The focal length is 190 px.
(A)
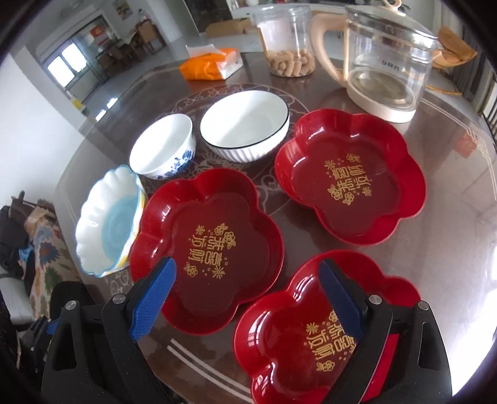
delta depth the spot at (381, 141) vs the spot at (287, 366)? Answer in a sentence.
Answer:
I'd say 56 mm.
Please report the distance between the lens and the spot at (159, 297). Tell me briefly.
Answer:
Looks like 83 mm.
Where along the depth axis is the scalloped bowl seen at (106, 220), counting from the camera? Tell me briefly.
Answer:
Roughly 278 mm from the viewpoint.
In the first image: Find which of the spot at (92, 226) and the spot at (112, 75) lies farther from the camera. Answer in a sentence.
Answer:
The spot at (112, 75) is further away.
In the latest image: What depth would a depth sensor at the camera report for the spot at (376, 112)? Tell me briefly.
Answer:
Estimated at 230 mm.
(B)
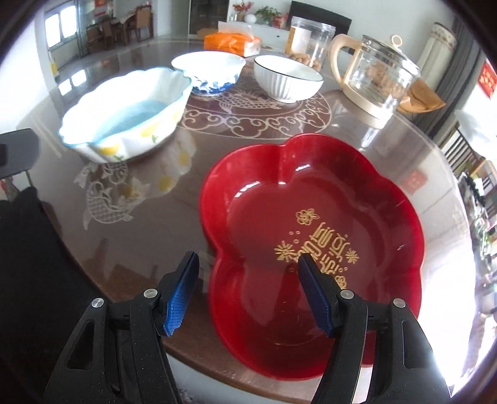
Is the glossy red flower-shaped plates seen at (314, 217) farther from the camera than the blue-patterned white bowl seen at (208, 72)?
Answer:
No.
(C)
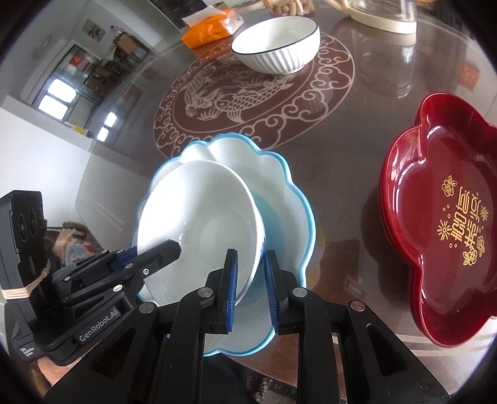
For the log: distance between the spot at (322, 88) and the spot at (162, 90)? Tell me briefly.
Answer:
Looks like 370 mm.
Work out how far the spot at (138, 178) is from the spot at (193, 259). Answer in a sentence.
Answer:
My estimate is 213 mm.
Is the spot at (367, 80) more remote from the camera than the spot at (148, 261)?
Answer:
Yes.
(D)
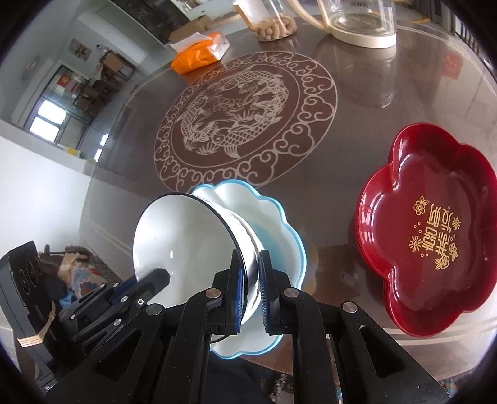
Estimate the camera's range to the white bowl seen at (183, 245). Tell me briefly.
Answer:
About 159 mm.
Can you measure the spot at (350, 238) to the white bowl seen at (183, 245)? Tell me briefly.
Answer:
approx 158 mm
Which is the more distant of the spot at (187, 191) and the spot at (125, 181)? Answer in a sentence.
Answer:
The spot at (125, 181) lies farther out.
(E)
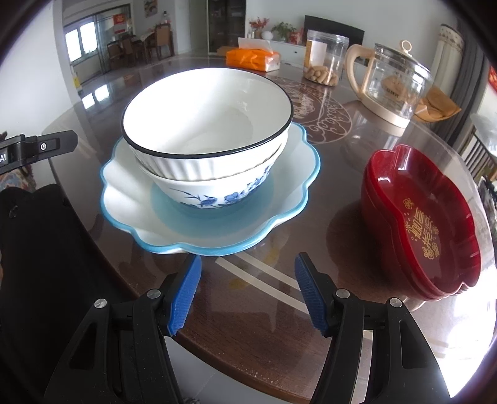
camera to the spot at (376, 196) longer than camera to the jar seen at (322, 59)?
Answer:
No.
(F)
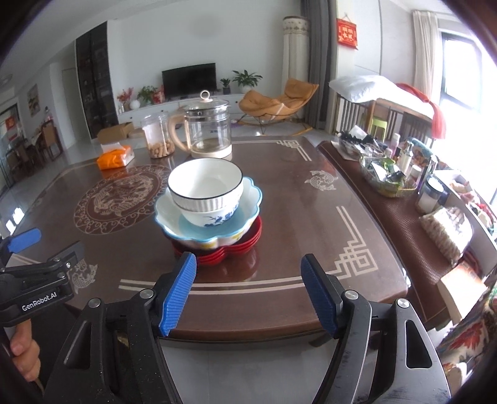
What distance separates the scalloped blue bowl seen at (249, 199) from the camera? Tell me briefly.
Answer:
307 mm.
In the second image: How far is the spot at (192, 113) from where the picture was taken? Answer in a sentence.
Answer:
Its depth is about 232 mm.
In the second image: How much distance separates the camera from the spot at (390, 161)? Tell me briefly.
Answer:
251 mm, roughly.
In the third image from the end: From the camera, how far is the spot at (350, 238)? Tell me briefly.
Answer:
Around 168 mm.
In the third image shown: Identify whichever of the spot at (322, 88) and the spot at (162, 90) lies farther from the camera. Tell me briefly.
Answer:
Farther: the spot at (162, 90)
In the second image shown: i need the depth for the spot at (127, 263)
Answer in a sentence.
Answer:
It's about 128 mm away.
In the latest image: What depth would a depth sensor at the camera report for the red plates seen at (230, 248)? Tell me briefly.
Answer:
About 277 mm.
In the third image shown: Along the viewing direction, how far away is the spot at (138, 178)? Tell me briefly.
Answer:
293 mm, roughly.
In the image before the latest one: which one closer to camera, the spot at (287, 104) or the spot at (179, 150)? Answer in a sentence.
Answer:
It's the spot at (287, 104).
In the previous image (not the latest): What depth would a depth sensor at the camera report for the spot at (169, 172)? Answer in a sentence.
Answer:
The depth is 89 mm.
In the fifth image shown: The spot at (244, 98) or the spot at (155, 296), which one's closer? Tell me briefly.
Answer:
The spot at (155, 296), it seems.
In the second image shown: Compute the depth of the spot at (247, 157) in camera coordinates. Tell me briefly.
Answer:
Approximately 132 mm.
